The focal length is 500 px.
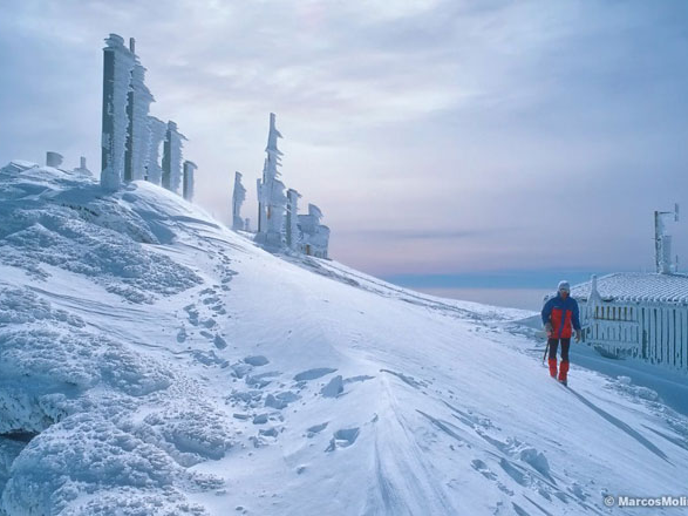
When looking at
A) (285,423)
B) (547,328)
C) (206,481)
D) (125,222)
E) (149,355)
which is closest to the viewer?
(206,481)

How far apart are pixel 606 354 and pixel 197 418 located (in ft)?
51.7

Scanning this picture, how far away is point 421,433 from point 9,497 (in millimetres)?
3714

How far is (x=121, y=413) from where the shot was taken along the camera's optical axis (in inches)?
205

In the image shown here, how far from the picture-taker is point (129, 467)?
4.39m

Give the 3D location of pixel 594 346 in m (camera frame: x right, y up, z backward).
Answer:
(9.01, -3.18, -17.59)

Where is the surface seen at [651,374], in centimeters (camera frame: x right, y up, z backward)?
(928, -353, -1475)

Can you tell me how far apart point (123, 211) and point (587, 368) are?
13.4 meters

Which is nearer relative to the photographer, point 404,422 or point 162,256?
point 404,422

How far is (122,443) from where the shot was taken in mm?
4662

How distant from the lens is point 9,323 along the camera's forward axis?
6.62 meters

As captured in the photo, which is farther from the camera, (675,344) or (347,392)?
(675,344)

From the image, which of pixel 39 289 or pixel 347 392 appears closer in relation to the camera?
pixel 347 392

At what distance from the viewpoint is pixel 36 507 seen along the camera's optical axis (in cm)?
421

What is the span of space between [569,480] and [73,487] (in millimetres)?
4713

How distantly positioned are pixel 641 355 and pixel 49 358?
17.5 meters

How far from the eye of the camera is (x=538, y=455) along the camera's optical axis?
5157mm

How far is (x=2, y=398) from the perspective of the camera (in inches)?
218

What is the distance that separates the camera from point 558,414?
741cm

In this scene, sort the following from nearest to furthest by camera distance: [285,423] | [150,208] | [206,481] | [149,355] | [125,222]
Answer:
[206,481]
[285,423]
[149,355]
[125,222]
[150,208]

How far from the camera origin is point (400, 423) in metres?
4.72

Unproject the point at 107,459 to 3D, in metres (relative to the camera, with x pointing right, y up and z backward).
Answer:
(-2.09, -1.78, -4.44)

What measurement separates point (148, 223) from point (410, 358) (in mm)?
8940
